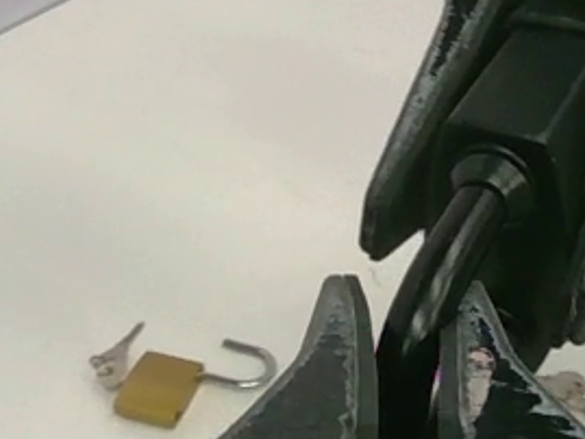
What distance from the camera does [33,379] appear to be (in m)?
0.498

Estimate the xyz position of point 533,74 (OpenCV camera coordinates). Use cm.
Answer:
(3.9, -2.3, 14.6)

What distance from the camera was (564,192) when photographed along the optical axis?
13.8cm

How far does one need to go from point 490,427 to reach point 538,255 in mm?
62

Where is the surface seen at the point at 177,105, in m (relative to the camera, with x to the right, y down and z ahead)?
(-0.078, -0.081, 0.676)

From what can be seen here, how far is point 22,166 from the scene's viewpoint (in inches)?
24.94

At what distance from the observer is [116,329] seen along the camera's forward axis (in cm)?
52.0

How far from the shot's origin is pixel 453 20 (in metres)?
0.165

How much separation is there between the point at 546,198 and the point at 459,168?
1.4cm

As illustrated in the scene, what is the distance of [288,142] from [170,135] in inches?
3.14

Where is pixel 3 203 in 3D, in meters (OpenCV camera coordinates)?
(-0.174, -0.011, 0.606)

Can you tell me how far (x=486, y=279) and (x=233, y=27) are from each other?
63.2cm

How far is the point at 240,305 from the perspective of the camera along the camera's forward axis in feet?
1.723

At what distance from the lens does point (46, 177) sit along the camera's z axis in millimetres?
621

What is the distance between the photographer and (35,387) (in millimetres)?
495

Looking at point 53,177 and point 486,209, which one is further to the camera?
point 53,177

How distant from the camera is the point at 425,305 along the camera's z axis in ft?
0.408

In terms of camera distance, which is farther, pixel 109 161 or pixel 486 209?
pixel 109 161

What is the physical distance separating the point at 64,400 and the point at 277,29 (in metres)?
0.367
